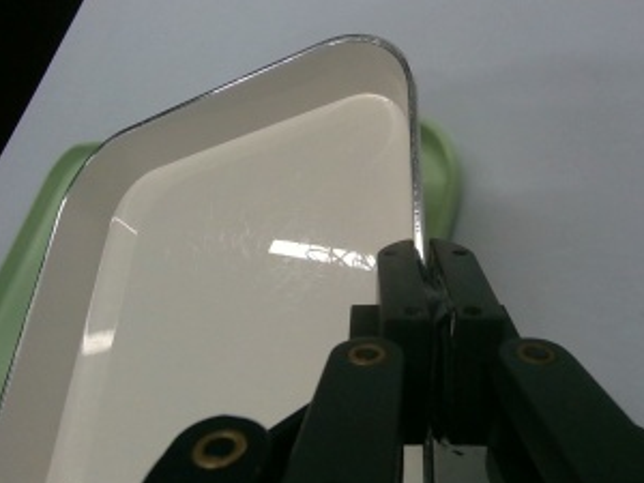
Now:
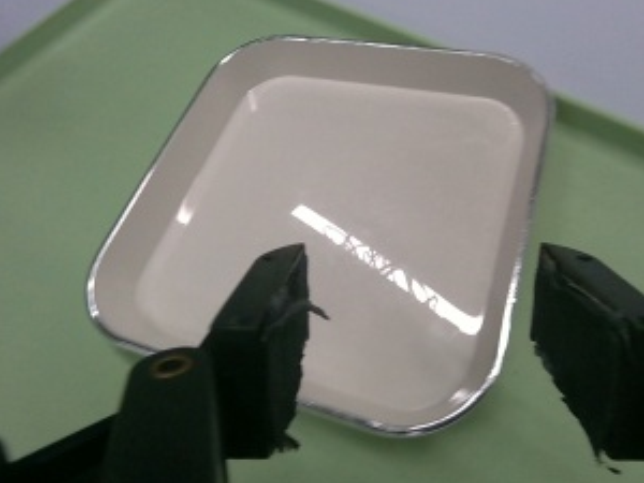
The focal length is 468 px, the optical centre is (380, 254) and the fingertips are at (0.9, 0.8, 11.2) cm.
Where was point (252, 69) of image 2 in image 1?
[104, 189]
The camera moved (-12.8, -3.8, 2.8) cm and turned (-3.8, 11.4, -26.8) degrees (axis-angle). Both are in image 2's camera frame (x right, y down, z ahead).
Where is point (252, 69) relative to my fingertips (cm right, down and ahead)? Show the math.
In image 1: (104, 189)
Lens distortion: small
With the camera's turn undone = (104, 189) rotated by (3.8, -11.4, 26.8) degrees = (37, -16)
Disparity in x = 37 − 252 = -215 px
Pixels from centre = 37 − 380 = -343 px
Depth = (focal length × move right − pixels from centre × move ahead) ÷ disparity = (468 × (-12.8) − (-343) × 2.8) ÷ (-215) = (-5990.4 − (-960.4)) ÷ (-215) = -5030 ÷ (-215) = 23.4 cm
Right of the camera = (x − centre x) × depth ÷ focal length = (252 − 380) × 23.4 ÷ 468 = -6.4 cm
Down from the camera = (y − centre y) × depth ÷ focal length = (69 − 254) × 23.4 ÷ 468 = -9.2 cm
From the fingertips = (right, down, depth) − fingertips = (-6.4, -9.2, 23.4) − (0.9, 0.8, 11.2) = (-7.3, -10.0, 12.2) cm
If I closed now, would that point be between the fingertips? no
